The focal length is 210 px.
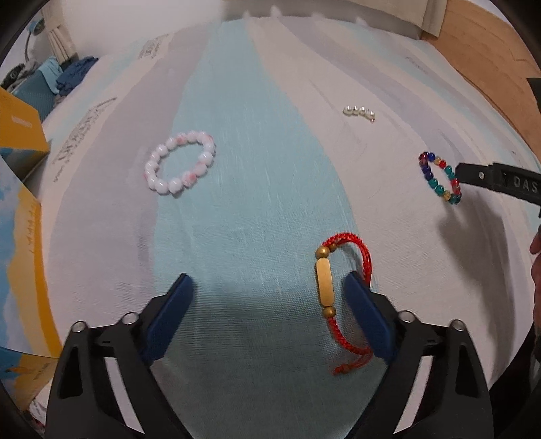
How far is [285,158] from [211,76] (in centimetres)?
25.4

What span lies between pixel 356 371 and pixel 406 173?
175 millimetres

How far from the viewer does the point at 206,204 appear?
0.149m

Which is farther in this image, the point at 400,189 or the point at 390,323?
the point at 400,189

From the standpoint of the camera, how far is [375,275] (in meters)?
0.122

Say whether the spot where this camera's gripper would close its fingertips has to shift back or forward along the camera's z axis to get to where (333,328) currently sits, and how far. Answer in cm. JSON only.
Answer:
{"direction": "back", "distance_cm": 2.5}

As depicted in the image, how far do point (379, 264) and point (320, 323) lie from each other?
57 mm

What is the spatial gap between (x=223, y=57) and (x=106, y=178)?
14.91 inches

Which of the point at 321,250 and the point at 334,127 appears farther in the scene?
the point at 334,127

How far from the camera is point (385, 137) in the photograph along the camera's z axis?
0.631 ft

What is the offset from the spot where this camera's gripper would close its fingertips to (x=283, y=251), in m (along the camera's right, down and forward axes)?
(0.010, -0.016, 0.001)

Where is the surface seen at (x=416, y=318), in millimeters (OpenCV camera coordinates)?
(61, 40, 64)

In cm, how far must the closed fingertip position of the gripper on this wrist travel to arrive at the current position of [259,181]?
7.2

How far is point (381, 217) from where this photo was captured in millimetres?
143

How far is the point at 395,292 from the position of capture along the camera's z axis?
116mm

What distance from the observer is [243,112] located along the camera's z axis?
211mm

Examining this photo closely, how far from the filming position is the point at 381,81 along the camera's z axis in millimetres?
298

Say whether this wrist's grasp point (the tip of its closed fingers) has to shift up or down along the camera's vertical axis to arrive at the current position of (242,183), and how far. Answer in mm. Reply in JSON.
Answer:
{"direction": "up", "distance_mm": 65}

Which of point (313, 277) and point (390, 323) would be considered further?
point (313, 277)

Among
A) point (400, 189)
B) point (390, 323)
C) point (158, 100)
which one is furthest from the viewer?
point (158, 100)

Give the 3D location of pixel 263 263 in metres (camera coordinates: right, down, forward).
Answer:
(-0.003, 0.026, 0.128)

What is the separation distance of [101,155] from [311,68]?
369 millimetres

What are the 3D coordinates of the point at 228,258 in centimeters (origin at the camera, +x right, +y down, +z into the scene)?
(-2.6, 2.4, 13.0)

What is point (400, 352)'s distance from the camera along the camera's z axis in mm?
49

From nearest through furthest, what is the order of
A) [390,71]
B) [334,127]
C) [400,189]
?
[400,189]
[334,127]
[390,71]

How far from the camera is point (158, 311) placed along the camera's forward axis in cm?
7.4

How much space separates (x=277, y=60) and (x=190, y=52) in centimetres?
29.3
